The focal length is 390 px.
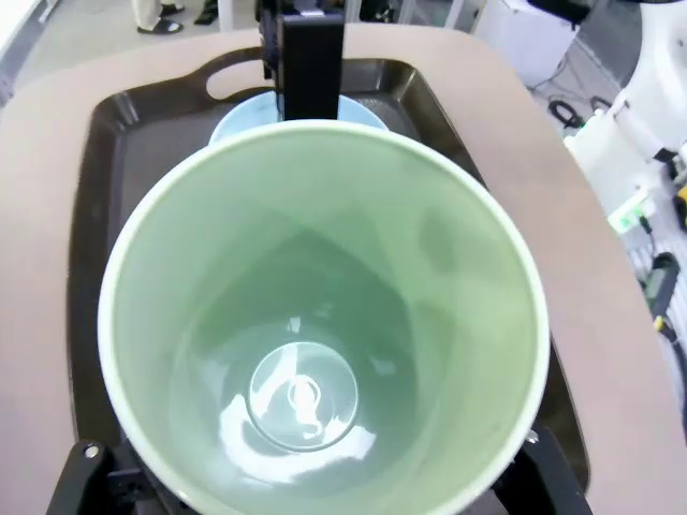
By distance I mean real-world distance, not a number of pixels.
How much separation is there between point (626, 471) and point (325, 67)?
13.70 inches

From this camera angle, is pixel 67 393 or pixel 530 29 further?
pixel 530 29

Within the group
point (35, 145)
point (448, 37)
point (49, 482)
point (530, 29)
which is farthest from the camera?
point (530, 29)

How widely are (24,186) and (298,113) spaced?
254mm

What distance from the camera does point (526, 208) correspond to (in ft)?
0.987

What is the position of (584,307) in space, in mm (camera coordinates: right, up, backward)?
(199, -33, -267)

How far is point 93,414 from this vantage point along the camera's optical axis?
0.585 feet

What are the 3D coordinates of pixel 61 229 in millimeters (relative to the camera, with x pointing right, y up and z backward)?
(-205, 28, -241)

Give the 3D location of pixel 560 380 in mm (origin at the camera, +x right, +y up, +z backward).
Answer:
(142, -72, -210)

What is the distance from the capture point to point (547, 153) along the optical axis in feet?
1.111

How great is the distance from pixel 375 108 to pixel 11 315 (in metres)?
0.336

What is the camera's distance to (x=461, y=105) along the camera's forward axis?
349 mm

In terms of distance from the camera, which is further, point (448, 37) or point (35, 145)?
point (448, 37)

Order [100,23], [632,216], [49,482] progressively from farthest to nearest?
[100,23]
[632,216]
[49,482]

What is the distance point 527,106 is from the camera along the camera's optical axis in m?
0.369

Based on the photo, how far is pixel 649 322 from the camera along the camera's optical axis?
0.887ft

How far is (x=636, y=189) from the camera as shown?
0.424 meters

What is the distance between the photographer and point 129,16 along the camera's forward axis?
6.163 ft

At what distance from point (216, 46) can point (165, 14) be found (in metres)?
2.251

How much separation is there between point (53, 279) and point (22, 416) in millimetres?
99

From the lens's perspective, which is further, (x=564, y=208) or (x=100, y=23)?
(x=100, y=23)

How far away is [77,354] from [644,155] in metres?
0.616

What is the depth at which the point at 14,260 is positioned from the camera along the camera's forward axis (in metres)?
0.224
